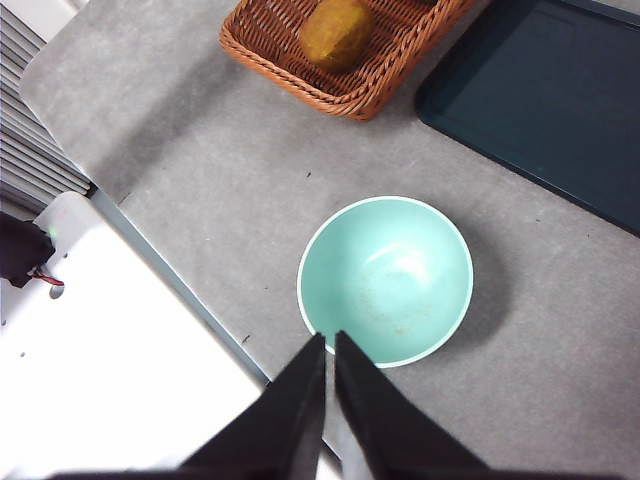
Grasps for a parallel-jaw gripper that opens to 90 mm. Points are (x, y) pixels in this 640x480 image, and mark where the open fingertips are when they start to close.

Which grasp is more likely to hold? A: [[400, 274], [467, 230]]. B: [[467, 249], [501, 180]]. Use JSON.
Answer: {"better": "A", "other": "finger_hits_object"}

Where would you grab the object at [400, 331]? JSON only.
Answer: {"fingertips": [[293, 287], [382, 294]]}

